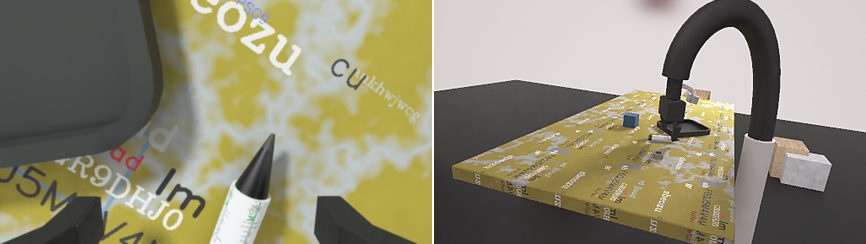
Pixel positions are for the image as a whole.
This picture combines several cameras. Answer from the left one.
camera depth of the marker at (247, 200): 106 mm
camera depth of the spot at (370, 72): 111 mm
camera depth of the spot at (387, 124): 115 mm
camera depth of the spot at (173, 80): 113 mm
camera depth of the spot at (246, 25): 108 mm
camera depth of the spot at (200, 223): 127 mm
